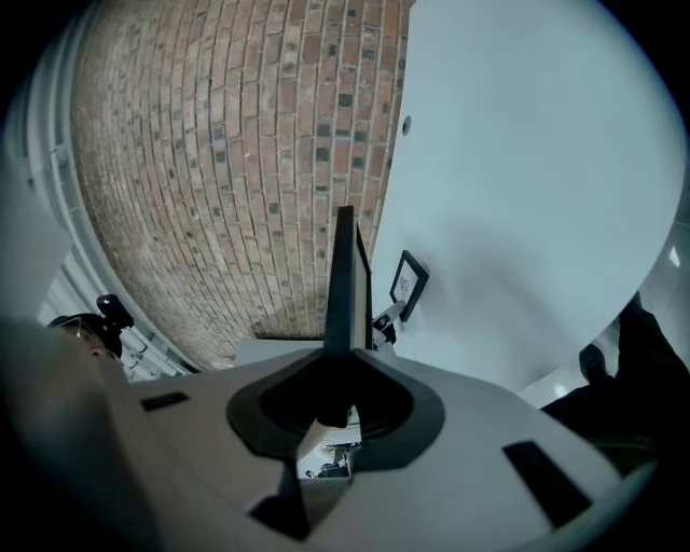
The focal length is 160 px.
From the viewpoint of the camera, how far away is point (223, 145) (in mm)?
385

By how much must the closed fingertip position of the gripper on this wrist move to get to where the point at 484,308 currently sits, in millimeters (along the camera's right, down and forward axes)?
(209, 0, 80)

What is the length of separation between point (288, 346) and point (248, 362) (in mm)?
261

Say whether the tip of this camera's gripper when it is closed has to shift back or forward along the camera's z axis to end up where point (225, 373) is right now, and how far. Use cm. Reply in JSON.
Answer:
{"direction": "back", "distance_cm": 4.9}

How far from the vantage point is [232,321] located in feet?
3.058

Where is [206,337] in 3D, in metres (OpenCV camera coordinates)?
(-1.119, 0.542, 1.052)

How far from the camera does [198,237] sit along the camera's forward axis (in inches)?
22.40

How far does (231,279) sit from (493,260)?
0.944 meters

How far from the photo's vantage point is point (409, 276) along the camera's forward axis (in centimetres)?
38.6

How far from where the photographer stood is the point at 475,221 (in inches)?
7.82

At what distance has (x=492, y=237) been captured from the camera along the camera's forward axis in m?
0.173

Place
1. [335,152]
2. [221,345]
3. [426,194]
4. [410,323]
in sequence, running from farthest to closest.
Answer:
[221,345] → [335,152] → [410,323] → [426,194]

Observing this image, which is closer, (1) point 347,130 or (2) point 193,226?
(1) point 347,130

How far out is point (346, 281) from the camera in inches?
4.47

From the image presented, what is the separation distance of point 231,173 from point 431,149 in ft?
1.996

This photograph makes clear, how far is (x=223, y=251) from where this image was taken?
0.629 m

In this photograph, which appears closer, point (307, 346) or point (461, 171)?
point (461, 171)

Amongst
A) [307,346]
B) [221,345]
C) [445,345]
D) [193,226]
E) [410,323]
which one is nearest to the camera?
[445,345]

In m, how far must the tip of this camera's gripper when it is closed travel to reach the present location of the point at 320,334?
1.058

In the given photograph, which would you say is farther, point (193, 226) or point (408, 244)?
point (193, 226)

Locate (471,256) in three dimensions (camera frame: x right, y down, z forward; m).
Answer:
(0.198, -0.025, 0.212)

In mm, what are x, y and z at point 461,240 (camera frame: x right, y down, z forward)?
(196, -51, 230)

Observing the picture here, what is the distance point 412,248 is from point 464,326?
224mm

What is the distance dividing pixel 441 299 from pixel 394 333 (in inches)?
6.18

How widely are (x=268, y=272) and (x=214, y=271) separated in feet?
0.964

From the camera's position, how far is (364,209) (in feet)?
1.925

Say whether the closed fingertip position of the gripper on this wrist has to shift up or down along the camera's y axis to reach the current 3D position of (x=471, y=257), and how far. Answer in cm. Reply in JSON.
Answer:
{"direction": "up", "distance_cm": 7.6}
